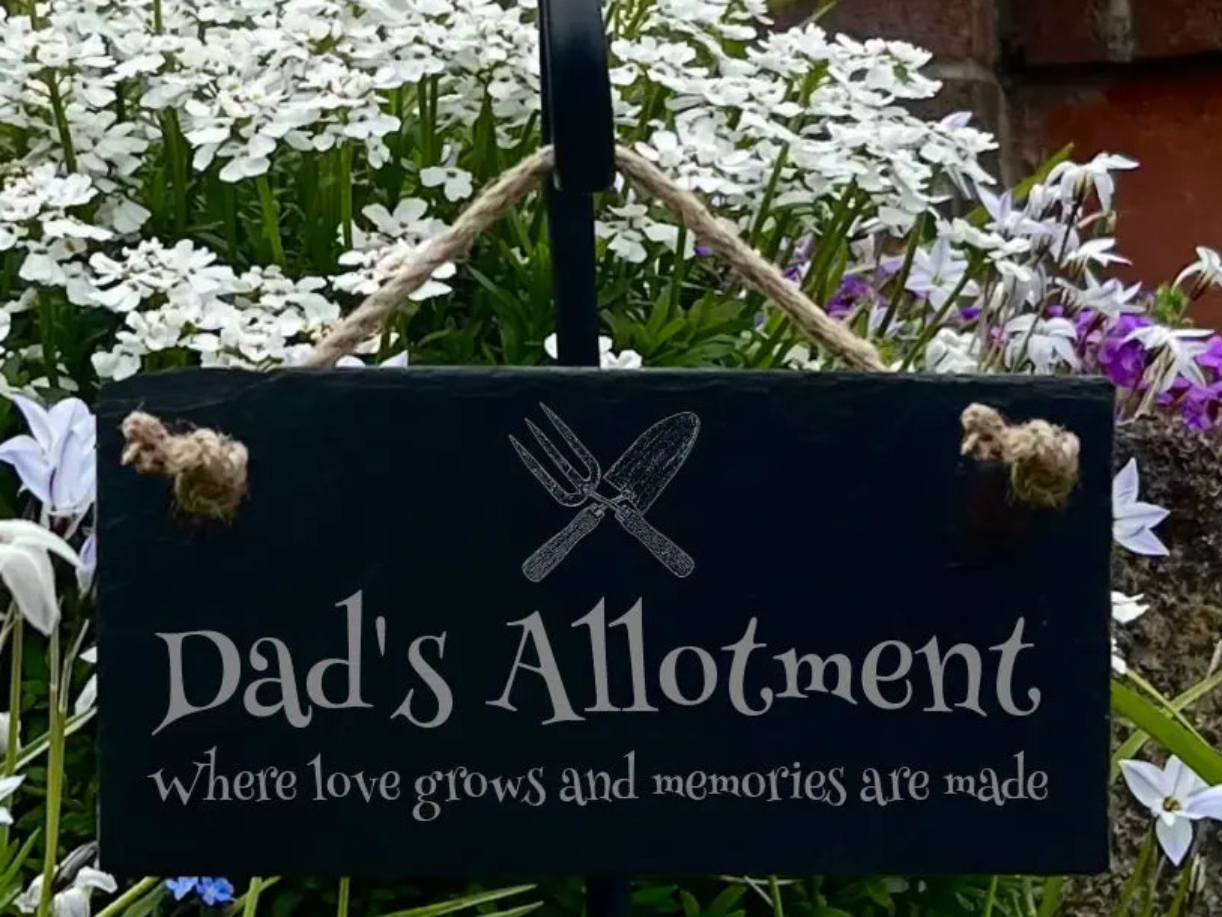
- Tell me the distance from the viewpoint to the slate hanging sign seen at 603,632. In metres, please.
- 0.621 metres
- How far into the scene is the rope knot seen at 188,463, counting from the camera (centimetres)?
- 61.1 centimetres
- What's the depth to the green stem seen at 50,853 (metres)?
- 0.633 metres
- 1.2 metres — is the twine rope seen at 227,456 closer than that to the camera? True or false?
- true
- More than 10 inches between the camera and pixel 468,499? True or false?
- true
